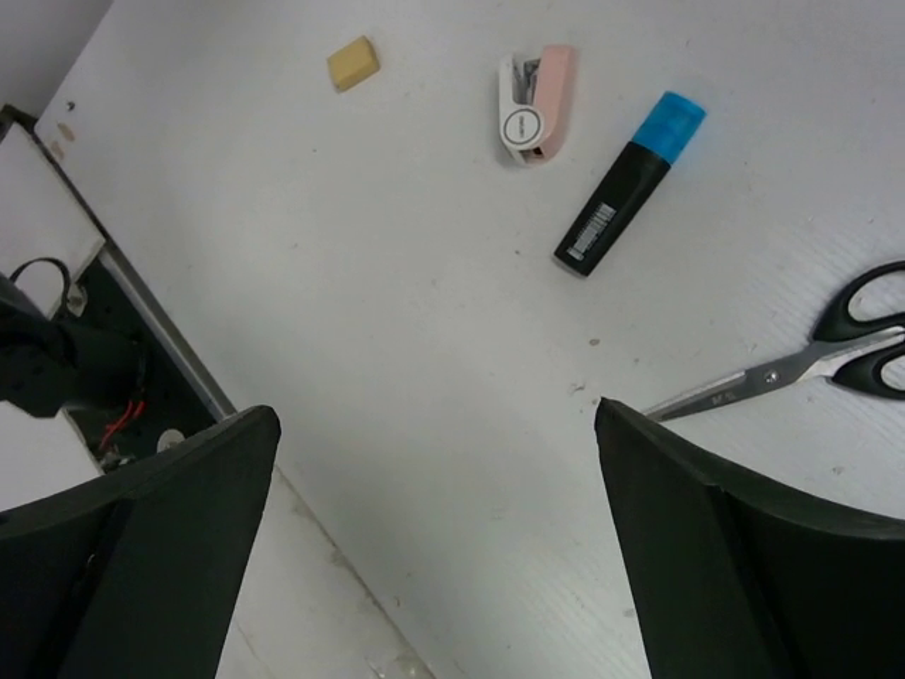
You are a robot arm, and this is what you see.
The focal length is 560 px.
Is the scissors lost if only the left half of the frame is kept?
Answer: yes
Is this statement false or true: the eraser is not to the right of the scissors?
Answer: true
Pulled directly away from the camera, would the scissors lead the way ahead of the eraser?
Answer: no
If the gripper must avoid moving toward the eraser, should it shift right or left in the camera image?
Answer: right
Does the eraser miss out on being the more distant of it and the scissors from the lens?
Answer: no
